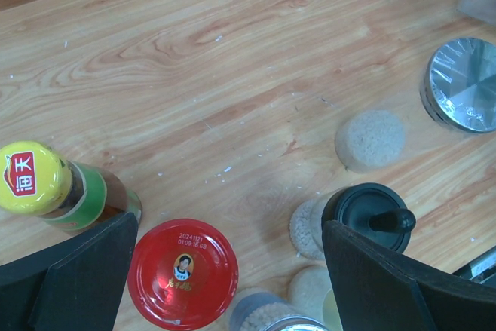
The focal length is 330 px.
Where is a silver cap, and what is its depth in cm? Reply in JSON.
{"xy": [471, 90], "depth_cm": 21.4}
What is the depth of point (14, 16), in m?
0.343
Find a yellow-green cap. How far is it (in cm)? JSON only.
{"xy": [27, 171], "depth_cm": 13.8}
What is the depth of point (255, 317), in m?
0.226
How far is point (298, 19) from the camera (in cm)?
38.5
